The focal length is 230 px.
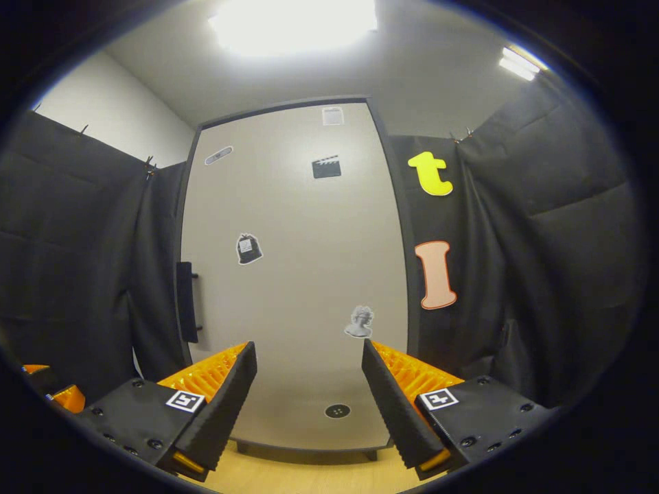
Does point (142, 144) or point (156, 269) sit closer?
point (156, 269)

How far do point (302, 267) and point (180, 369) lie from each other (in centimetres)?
103.1

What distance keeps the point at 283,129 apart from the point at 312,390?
1.650 ft

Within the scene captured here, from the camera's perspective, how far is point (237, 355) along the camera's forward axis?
11.5 centimetres

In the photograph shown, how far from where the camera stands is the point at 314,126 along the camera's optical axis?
33.9cm

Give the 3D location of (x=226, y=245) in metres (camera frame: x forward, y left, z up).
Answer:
(0.314, 0.160, 0.002)

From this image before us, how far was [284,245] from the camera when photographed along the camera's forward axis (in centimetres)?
30.5

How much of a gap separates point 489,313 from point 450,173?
2.340 feet

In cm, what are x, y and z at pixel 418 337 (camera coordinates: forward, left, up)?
(26.2, -12.6, -14.1)

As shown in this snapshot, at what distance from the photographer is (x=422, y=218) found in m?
0.91

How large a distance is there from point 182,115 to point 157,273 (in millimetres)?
2111

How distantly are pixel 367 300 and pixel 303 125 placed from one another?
0.35 metres

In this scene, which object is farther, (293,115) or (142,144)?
(142,144)

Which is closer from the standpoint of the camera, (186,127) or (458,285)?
(458,285)

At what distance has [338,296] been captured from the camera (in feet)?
0.93

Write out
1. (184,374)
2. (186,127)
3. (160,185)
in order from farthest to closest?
1. (186,127)
2. (160,185)
3. (184,374)

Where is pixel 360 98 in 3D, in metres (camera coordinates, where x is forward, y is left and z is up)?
(0.343, -0.072, 0.339)

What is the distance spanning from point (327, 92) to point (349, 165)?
2198 mm

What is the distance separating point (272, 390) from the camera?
0.872 ft

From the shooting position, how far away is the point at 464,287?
0.78m

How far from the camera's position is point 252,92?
5.191 ft

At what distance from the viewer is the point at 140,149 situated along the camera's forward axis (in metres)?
1.41

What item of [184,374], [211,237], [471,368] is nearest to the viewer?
[184,374]
